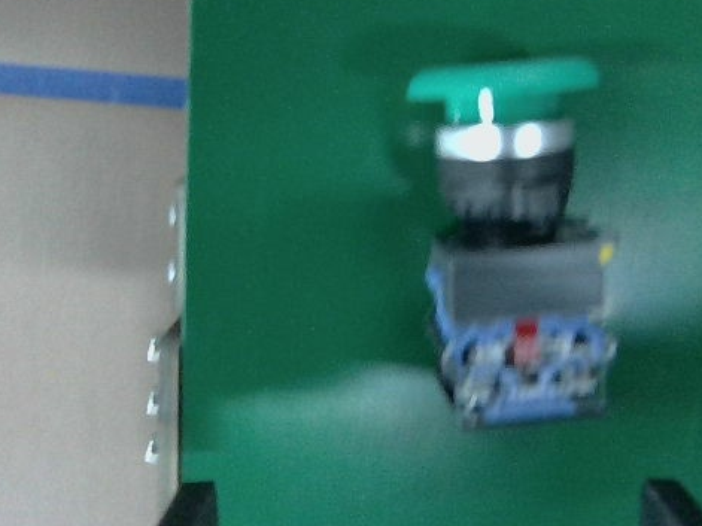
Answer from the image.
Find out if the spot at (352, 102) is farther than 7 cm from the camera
yes

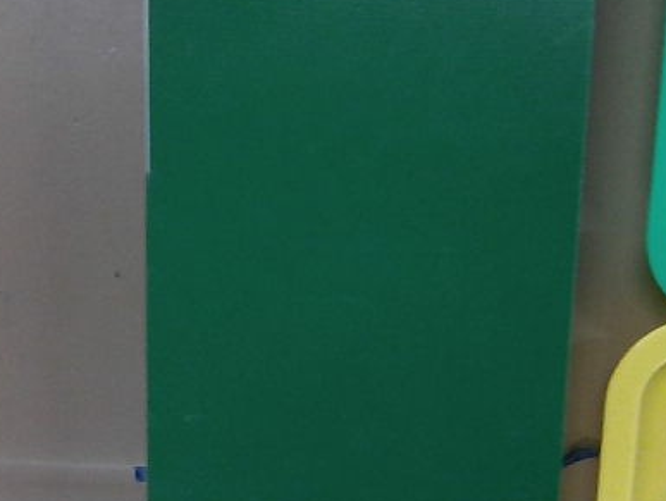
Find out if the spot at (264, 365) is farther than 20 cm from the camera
yes

